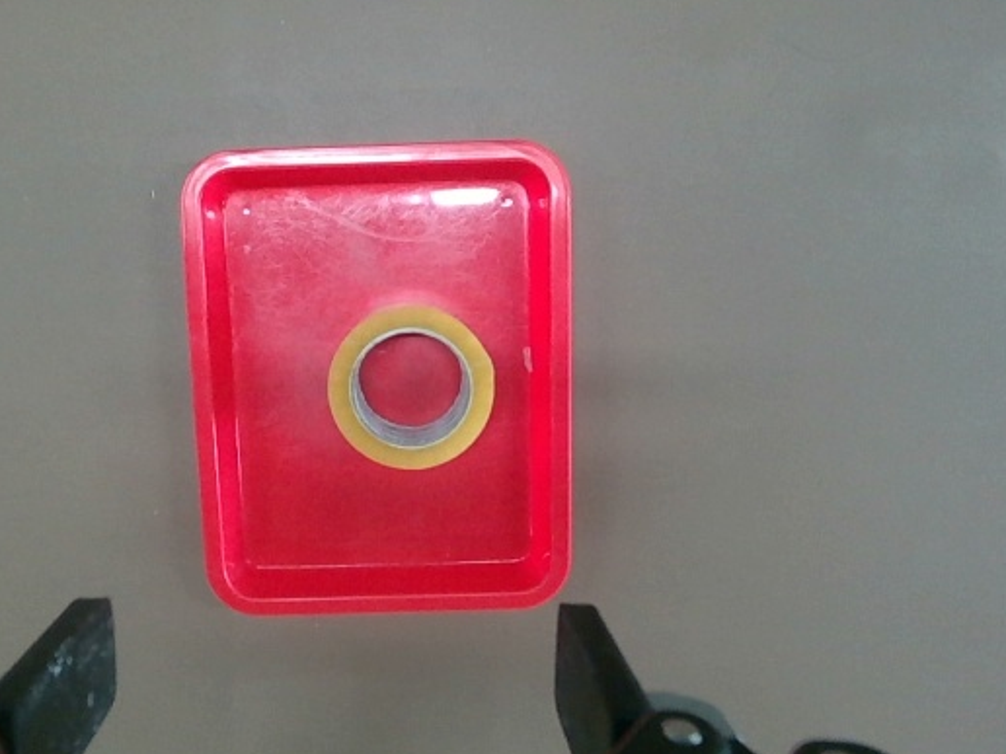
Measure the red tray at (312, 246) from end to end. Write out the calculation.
True size ≈ 33.0 cm
Endpoints: (373, 147), (387, 609)
Size in pixels = √((387 − 373)² + (609 − 147)²) = 462 px
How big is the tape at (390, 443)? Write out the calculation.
True size ≈ 11.4 cm
Endpoints: (328, 386), (494, 386)
Size in pixels = 494 − 328 = 166 px
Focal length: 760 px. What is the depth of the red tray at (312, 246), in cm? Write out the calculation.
Depth = focal length × true size / size in pixels = 760 × 33.0 / 462 = 54.3 cm
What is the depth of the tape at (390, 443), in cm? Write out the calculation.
Depth = focal length × true size / size in pixels = 760 × 11.4 / 166 = 52.2 cm
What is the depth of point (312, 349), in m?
0.556
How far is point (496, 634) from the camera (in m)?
0.583
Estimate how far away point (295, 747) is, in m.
0.598
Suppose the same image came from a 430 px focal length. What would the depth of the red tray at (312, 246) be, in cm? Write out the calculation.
Depth = focal length × true size / size in pixels = 430 × 33.0 / 462 = 30.7 cm
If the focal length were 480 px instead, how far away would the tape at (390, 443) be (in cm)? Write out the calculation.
Depth = focal length × true size / size in pixels = 480 × 11.4 / 166 = 33.0 cm
